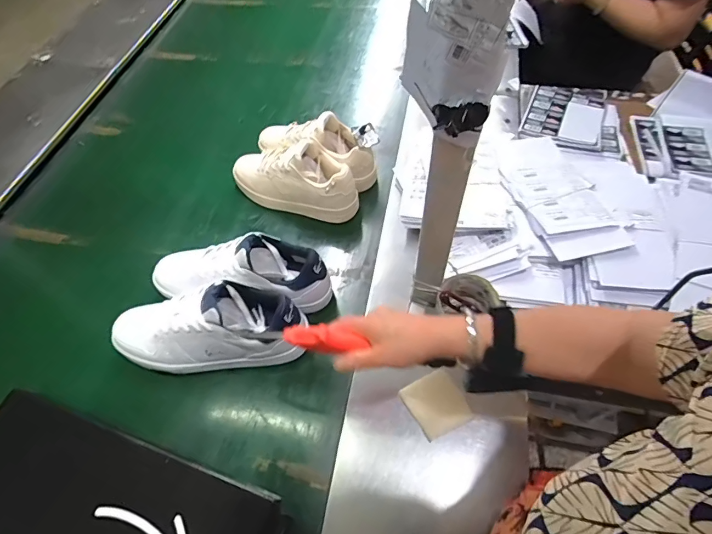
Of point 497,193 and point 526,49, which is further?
point 526,49

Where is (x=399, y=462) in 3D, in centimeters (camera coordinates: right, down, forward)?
(5.4, 24.3, 52.3)

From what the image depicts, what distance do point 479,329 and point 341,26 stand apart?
3.697ft

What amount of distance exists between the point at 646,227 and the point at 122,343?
2.690 ft

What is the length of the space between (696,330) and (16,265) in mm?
1119

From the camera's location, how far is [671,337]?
0.295m

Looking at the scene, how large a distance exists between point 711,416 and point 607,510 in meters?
0.075

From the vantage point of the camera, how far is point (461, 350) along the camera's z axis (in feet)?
1.341

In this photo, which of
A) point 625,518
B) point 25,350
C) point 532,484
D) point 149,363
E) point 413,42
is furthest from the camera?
point 25,350

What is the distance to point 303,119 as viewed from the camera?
988 mm

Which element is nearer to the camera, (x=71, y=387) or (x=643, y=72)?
(x=71, y=387)

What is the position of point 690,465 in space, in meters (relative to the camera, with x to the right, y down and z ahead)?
(0.166, 0.099, 0.209)

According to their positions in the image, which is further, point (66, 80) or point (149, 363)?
point (66, 80)

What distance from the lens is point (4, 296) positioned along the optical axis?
0.880 meters

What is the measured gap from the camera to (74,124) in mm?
944

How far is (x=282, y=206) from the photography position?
0.795m

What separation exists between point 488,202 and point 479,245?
74 millimetres

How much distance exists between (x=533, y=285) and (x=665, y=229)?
233 mm

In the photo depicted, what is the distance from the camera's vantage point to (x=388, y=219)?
2.598ft

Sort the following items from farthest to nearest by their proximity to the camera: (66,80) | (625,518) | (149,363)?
(66,80) > (149,363) > (625,518)

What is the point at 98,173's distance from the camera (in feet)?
3.046

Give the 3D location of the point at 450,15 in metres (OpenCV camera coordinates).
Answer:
(0.066, -0.175, 0.292)

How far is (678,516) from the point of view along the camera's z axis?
20.1cm
